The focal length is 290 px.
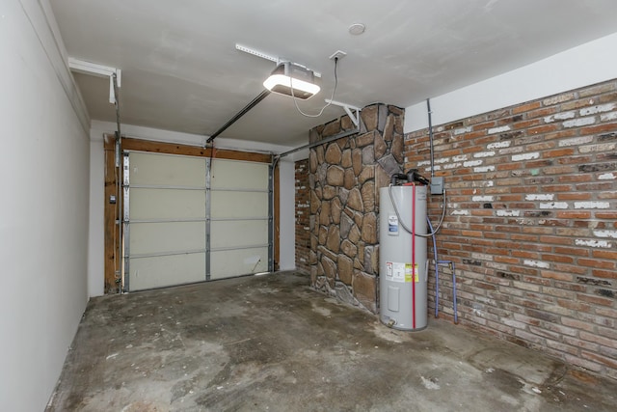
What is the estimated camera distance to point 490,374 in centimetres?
223

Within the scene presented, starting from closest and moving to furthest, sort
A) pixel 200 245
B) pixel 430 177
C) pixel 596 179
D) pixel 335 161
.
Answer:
1. pixel 596 179
2. pixel 430 177
3. pixel 335 161
4. pixel 200 245

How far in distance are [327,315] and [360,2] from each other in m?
3.08

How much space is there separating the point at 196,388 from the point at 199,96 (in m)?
2.92

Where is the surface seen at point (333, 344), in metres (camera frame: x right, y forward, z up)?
(0.23, 2.73, -1.31)

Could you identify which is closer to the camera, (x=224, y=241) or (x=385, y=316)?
(x=385, y=316)

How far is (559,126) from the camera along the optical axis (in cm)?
243

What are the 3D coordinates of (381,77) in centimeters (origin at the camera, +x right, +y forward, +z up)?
(72, 287, 128)

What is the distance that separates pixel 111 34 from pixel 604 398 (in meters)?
4.34

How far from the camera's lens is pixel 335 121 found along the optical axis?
4176mm

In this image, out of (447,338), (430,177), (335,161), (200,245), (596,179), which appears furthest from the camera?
(200,245)

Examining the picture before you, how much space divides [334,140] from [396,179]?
4.19 ft

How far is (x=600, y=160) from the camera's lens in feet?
7.30

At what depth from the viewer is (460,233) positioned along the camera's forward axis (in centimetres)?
313

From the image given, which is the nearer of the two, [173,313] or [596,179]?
[596,179]

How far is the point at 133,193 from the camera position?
4.61 m

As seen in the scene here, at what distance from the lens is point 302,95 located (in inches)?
110

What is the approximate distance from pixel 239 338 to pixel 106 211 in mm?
3036

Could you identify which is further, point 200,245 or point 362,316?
point 200,245

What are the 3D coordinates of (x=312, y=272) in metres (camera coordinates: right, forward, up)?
(0.07, 4.68, -1.08)

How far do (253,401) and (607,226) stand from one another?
290 cm

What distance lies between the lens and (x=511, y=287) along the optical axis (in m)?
2.71

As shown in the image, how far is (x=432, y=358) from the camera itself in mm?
2477
